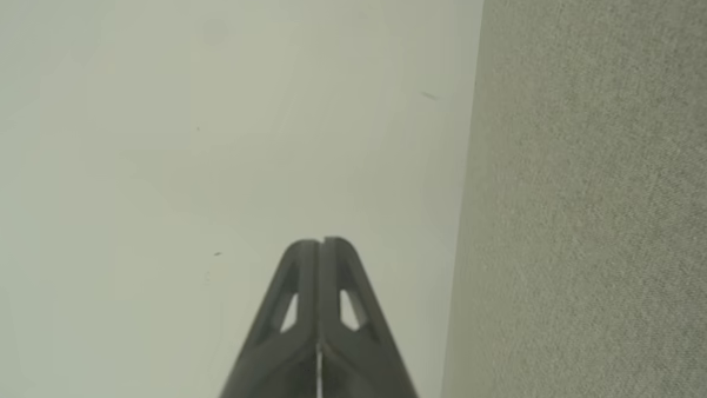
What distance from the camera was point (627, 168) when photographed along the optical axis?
0.22 meters

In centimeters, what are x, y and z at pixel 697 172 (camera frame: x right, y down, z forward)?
(10.9, -0.8, 18.3)

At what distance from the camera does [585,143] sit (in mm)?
253

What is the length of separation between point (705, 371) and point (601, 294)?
0.06 m

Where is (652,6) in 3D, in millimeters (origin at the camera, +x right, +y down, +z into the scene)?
(105, -67, 206)

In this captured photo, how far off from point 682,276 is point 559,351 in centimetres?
10.1

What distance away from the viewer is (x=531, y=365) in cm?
31.3

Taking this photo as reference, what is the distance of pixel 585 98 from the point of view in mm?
253

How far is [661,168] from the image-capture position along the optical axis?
201mm

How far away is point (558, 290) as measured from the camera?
27.9cm

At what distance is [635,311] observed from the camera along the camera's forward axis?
216mm

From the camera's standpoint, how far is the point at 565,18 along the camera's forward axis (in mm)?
272

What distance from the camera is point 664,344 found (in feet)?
0.65

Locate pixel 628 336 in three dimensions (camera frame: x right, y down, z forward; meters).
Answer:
(0.107, 0.053, 0.220)

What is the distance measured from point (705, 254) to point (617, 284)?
5.1 cm

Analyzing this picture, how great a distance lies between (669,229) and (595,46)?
8.7cm
